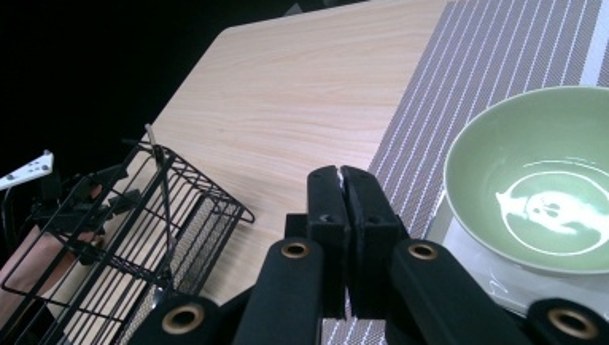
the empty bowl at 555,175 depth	0.240 m.
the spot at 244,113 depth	0.528 m.
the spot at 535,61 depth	0.319 m.
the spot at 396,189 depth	0.320 m.
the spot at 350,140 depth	0.384 m.
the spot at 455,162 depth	0.235 m.
